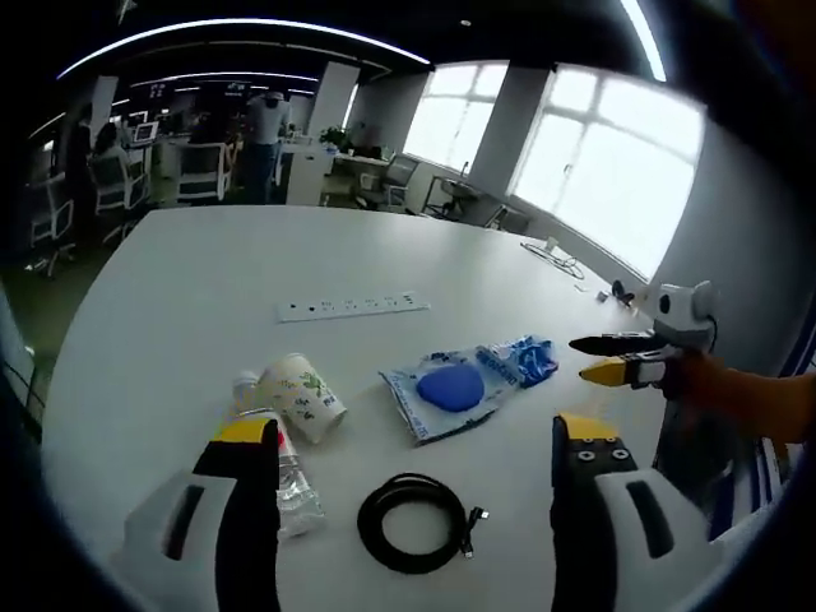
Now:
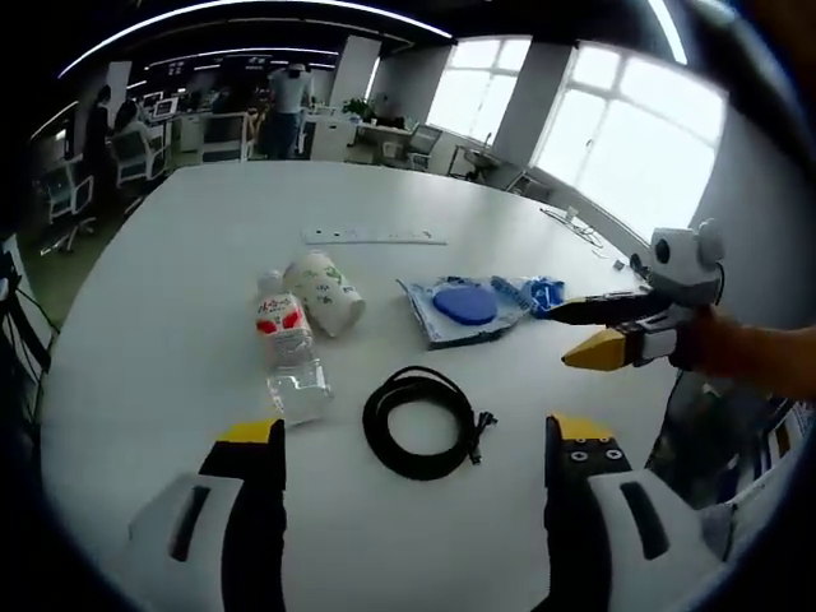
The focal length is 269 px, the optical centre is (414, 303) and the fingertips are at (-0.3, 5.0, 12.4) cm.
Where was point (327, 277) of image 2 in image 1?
[305, 388]
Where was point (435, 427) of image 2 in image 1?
[427, 527]
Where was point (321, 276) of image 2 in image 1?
[299, 387]
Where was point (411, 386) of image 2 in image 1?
[402, 490]
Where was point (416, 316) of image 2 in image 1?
[400, 412]
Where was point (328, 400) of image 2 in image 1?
[319, 515]
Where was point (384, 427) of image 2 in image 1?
[379, 530]
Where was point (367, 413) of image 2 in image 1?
[361, 517]
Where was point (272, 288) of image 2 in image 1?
[248, 400]
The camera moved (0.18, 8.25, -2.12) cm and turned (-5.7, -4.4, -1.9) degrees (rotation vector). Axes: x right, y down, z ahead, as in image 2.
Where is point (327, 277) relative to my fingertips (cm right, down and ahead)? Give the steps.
In image 1: (305, 388)
Lens distortion: too large to triangulate
Estimated depth ~ 27.1 cm
Right of the camera ~ -9.2 cm
Down from the camera ~ -2.8 cm
Offset = (right, down, depth) - fingertips = (-9.2, -2.8, 27.1) - (-0.3, 5.0, 12.4) = (-8.9, -7.8, 14.7) cm
Between the fingers? no
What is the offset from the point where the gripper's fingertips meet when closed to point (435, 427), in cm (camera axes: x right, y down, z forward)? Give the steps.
In image 1: (427, 527)
Lens distortion: too large to triangulate
Estimated depth ~ 24.1 cm
Right of the camera ~ 2.0 cm
Down from the camera ~ 12.1 cm
Offset = (right, down, depth) - fingertips = (2.0, 12.1, 24.1) - (-0.3, 5.0, 12.4) = (2.3, 7.1, 11.7) cm
Between the fingers? no
